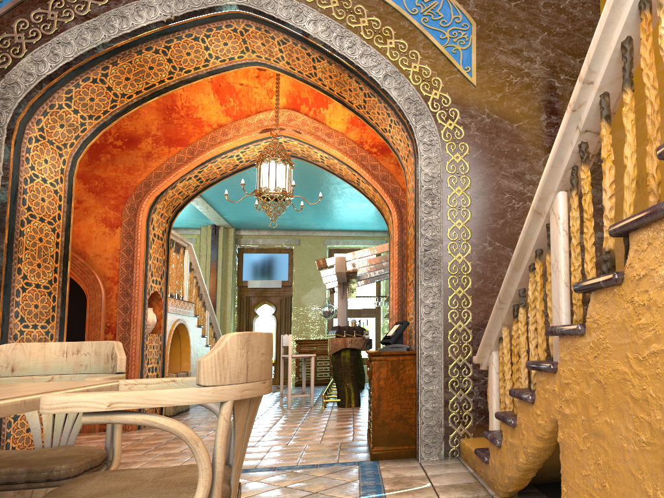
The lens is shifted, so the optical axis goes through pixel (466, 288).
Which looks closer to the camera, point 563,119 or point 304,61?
point 563,119

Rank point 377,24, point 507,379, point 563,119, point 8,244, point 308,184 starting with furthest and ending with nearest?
point 308,184
point 377,24
point 8,244
point 507,379
point 563,119

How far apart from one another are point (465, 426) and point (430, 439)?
38 centimetres

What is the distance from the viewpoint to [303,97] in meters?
8.32

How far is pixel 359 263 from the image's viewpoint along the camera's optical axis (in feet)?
36.3

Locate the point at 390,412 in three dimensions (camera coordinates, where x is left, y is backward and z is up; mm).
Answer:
(704, -5372, -1207)

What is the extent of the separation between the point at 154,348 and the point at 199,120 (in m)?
3.49

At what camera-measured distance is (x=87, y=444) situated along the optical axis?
6645 mm

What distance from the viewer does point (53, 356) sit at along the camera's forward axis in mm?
2787

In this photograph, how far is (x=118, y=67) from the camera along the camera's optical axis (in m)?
5.40

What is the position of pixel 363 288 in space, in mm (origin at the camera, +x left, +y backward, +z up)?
(3006, -16319, 11)

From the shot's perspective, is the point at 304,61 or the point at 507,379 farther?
the point at 304,61

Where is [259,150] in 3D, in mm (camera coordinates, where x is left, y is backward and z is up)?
(3346, -8891, 2229)

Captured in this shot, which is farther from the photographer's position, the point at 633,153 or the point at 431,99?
the point at 431,99

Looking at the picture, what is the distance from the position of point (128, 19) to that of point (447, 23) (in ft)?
9.87

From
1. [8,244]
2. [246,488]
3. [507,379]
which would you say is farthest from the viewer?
[8,244]

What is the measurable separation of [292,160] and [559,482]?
781 centimetres

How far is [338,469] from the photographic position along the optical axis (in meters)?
4.96

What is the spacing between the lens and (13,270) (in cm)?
491

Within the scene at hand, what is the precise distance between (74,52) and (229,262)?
35.4 ft

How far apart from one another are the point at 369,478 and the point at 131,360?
4.98m

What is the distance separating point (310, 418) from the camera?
27.8 feet

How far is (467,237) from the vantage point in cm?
560
